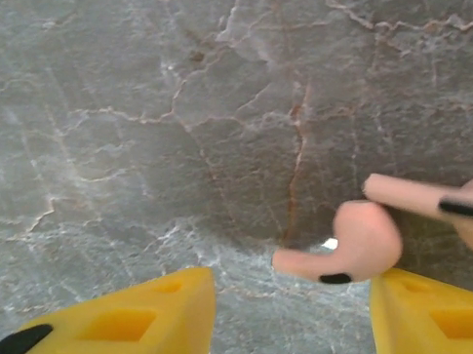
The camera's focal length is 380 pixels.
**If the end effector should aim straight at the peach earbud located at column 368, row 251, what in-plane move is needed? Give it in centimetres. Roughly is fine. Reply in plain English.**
In its own frame, the gripper should go toward the peach earbud located at column 368, row 251 by 2 cm to the right and 2 cm up.

